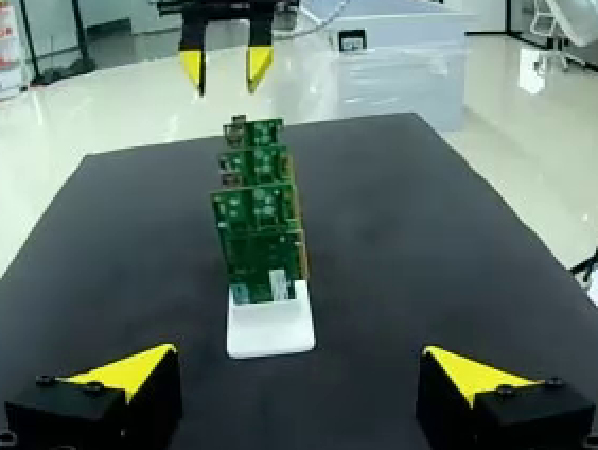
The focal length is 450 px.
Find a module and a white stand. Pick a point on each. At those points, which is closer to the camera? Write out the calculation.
Module: pixel (257, 217), depth ≈ 35.1 cm
White stand: pixel (276, 327), depth ≈ 40.1 cm
Depths: 35.1 < 40.1
Closer: module
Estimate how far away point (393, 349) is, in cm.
37.4
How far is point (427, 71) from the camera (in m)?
2.588
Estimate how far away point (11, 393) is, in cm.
32.5
